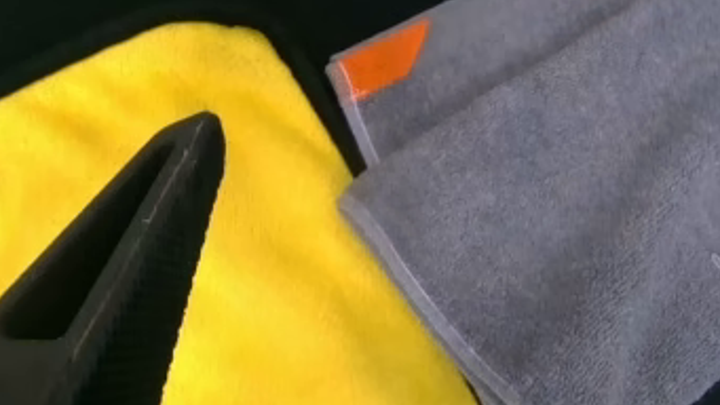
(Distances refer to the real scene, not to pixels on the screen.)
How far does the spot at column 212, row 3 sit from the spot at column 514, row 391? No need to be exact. 19 cm
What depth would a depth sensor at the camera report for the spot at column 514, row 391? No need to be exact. 25 cm
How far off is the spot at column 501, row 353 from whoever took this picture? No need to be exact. 26 cm
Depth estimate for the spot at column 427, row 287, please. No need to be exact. 26 cm
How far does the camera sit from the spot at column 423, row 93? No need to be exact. 28 cm
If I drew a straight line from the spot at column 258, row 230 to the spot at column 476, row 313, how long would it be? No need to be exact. 9 cm
